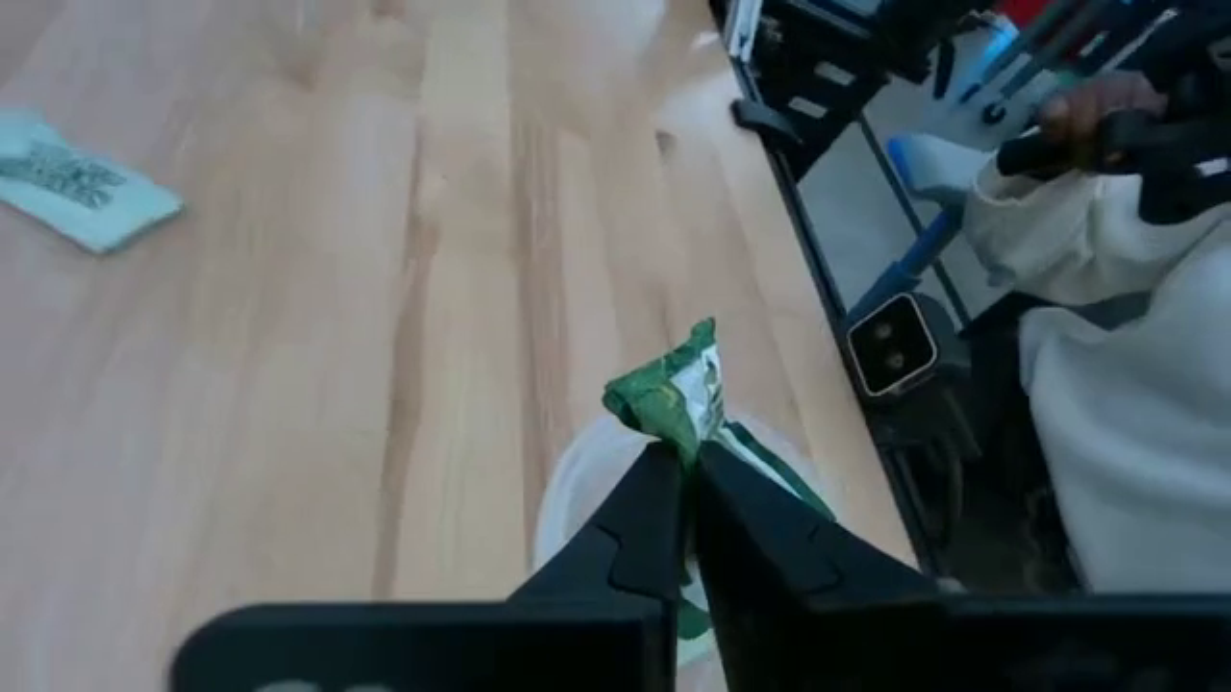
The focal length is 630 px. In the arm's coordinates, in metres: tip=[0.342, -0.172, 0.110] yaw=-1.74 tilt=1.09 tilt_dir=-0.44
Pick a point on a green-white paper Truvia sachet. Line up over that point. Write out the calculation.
Green-white paper Truvia sachet: at (91, 198)
Spot straight below the gripper: (678, 460)
Gap right in the picture ~ -0.154 m
Gap up in the picture ~ 0.117 m
Picture right, in the arm's axes = (cos(yaw), sin(yaw)) = (cos(-1.74), sin(-1.74)) = (-0.168, -0.986)
Picture up, in the arm's axes = (-sin(yaw), cos(yaw)) = (0.986, -0.168)
Move = gap right * picture right + gap up * picture up = -0.154 * (-0.168, -0.986) + 0.117 * (0.986, -0.168) = (0.141, 0.132) m
New position = tip + move = (0.342, -0.172) + (0.141, 0.132) = (0.483, -0.040) m
Distance to move = sqrt(0.141**2 + 0.132**2) = 0.193 m
Lined up before moving (within 0.02 m)? 0.193 >= 0.02, so no
